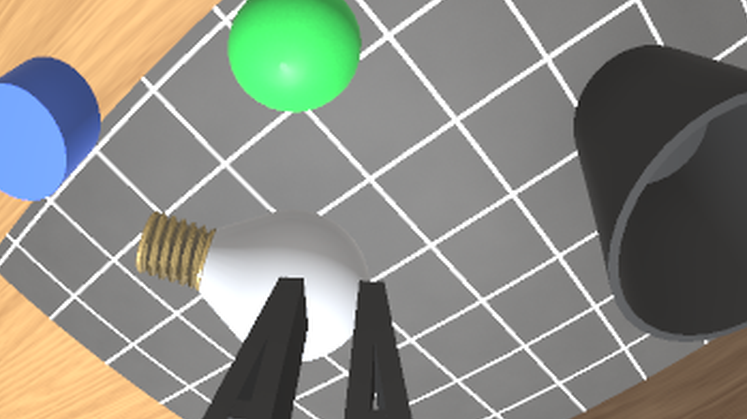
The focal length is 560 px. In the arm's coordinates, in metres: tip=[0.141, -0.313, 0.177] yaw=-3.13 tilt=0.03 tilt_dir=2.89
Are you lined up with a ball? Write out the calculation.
Ball: at (294, 45)
Where the gripper would land: (362, 61)
Offset right in the picture ≈ -0.018 m
Offset up in the picture ≈ 0.018 m
Picture right, in the arm's axes = (cos(yaw), sin(yaw)) = (cos(-3.13), sin(-3.13)) = (-1.000, -0.012)
Picture up, in the arm's axes = (-sin(yaw), cos(yaw)) = (0.012, -1.000)
Move = offset right · picture right + offset up · picture up = -0.018 · (-1.000, -0.012) + 0.018 · (0.012, -1.000) = (0.018, -0.018) m
Target = tip + move = (0.141, -0.313) + (0.018, -0.018) = (0.159, -0.331) m
Length of the move = √(0.018² + (-0.018)²) = 0.025 m
Lined up (within 0.02 m)? 0.025 ≥ 0.02, so no
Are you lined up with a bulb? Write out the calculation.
Bulb: at (257, 261)
Where the gripper would land: (362, 61)
Offset right in the picture ≈ -0.035 m
Offset up in the picture ≈ -0.057 m
Picture right, in the arm's axes = (cos(yaw), sin(yaw)) = (cos(-3.13), sin(-3.13)) = (-1.000, -0.012)
Picture up, in the arm's axes = (-sin(yaw), cos(yaw)) = (0.012, -1.000)
Move = offset right · picture right + offset up · picture up = -0.035 · (-1.000, -0.012) + (-0.057) · (0.012, -1.000) = (0.034, 0.057) m
Target = tip + move = (0.141, -0.313) + (0.034, 0.057) = (0.175, -0.256) m
Length of the move = √(0.034² + 0.057²) = 0.066 m
Lined up (within 0.02 m)? 0.066 ≥ 0.02, so no
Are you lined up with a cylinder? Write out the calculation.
Cylinder: at (33, 127)
Where the gripper would land: (362, 61)
Offset right in the picture ≈ -0.121 m
Offset up in the picture ≈ -0.011 m
Picture right, in the arm's axes = (cos(yaw), sin(yaw)) = (cos(-3.13), sin(-3.13)) = (-1.000, -0.012)
Picture up, in the arm's axes = (-sin(yaw), cos(yaw)) = (0.012, -1.000)
Move = offset right · picture right + offset up · picture up = -0.121 · (-1.000, -0.012) + (-0.011) · (0.012, -1.000) = (0.121, 0.012) m
Target = tip + move = (0.141, -0.313) + (0.121, 0.012) = (0.262, -0.301) m
Length of the move = √(0.121² + 0.012²) = 0.122 m
Lined up (within 0.02 m)? 0.122 ≥ 0.02, so no
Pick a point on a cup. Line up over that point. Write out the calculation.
Cup: at (713, 193)
Where the gripper would land: (362, 61)
Offset right in the picture ≈ 0.140 m
Offset up in the picture ≈ -0.040 m
Picture right, in the arm's axes = (cos(yaw), sin(yaw)) = (cos(-3.13), sin(-3.13)) = (-1.000, -0.012)
Picture up, in the arm's axes = (-sin(yaw), cos(yaw)) = (0.012, -1.000)
Move = offset right · picture right + offset up · picture up = 0.140 · (-1.000, -0.012) + (-0.040) · (0.012, -1.000) = (-0.140, 0.038) m
Target = tip + move = (0.141, -0.313) + (-0.140, 0.038) = (0.001, -0.275) m
Length of the move = √((-0.140)² + 0.038²) = 0.145 m
Lined up before moving (within 0.02 m)? 0.145 ≥ 0.02, so no
